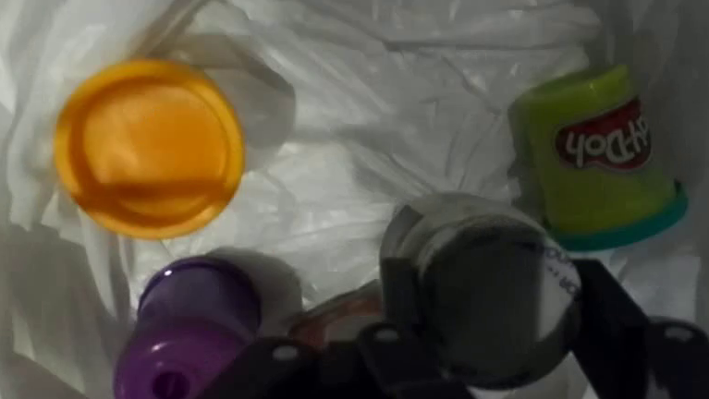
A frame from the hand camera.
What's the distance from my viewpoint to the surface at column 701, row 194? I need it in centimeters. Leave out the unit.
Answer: 22.7
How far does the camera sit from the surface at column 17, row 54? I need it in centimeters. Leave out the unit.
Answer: 19.1
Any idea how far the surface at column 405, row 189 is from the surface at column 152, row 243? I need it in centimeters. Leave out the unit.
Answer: 9.5
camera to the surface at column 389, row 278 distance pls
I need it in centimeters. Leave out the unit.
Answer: 15.3
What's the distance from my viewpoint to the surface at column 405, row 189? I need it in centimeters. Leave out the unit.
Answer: 25.0
